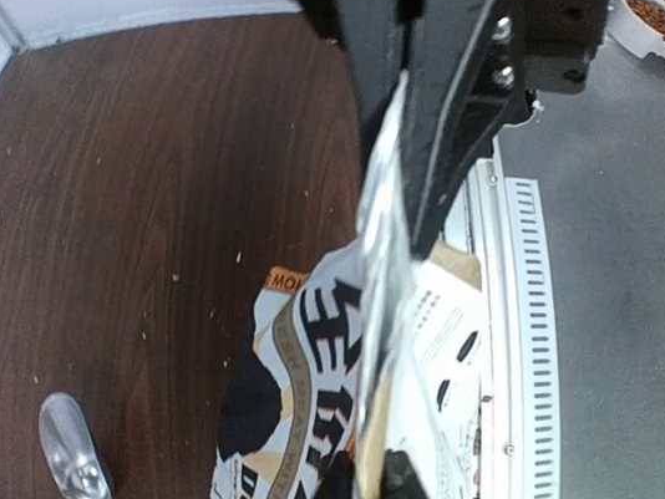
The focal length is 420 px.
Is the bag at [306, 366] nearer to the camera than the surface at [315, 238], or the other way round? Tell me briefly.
The bag at [306, 366], by the look of it.
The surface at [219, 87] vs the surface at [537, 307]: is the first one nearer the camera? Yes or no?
no
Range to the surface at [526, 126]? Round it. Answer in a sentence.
It's roughly 44cm from the lens.
